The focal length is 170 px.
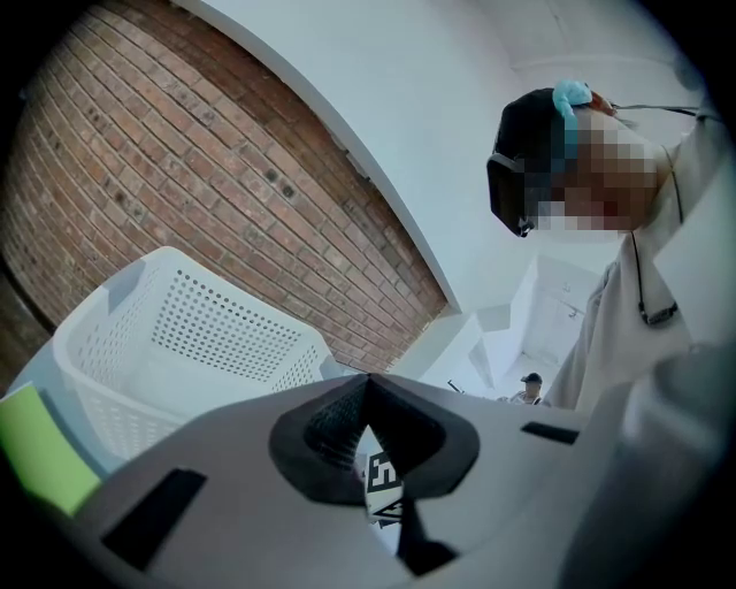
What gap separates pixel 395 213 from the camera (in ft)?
2.024

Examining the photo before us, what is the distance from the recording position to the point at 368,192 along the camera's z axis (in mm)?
586

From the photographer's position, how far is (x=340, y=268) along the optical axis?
25.76 inches

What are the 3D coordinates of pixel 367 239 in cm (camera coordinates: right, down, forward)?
(-0.1, -19.9, 66.1)

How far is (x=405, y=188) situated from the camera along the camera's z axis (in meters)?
0.500

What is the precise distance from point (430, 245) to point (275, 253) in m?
0.562

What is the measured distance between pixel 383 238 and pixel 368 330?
44.6 cm

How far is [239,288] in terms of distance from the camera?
0.498 metres

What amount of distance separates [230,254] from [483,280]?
1253 mm

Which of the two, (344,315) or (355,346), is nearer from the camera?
(344,315)

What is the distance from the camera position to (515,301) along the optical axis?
2.863 feet

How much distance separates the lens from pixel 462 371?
2.065m

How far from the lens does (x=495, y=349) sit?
1.749 meters

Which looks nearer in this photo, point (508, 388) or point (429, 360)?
point (429, 360)

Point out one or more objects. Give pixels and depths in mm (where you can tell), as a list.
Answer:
- basket (174,346)
- brick wall (231,197): 392 mm

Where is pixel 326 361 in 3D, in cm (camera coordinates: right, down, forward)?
(-8.6, 14.8, 34.1)

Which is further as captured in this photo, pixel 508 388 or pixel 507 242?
pixel 508 388

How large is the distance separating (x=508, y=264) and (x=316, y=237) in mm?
1139
